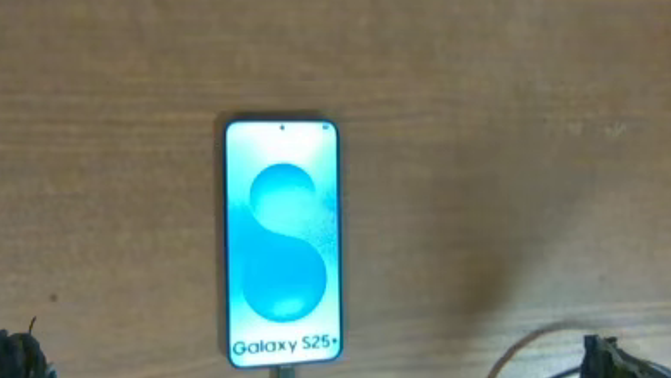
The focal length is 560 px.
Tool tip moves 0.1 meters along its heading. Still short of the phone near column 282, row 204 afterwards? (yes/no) Yes
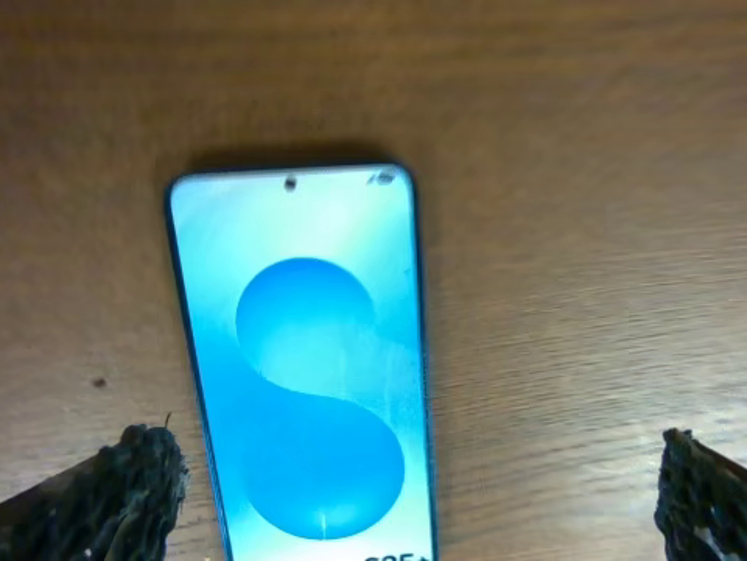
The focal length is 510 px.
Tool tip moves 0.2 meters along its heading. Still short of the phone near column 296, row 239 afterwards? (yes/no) No
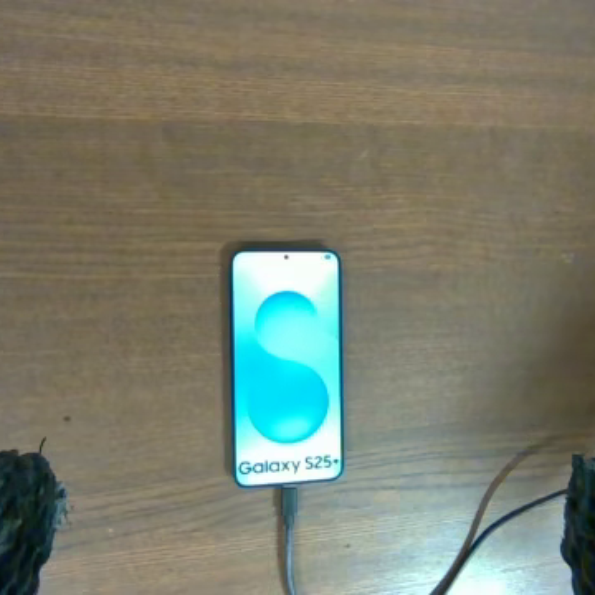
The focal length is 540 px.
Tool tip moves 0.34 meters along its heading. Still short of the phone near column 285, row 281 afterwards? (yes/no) No
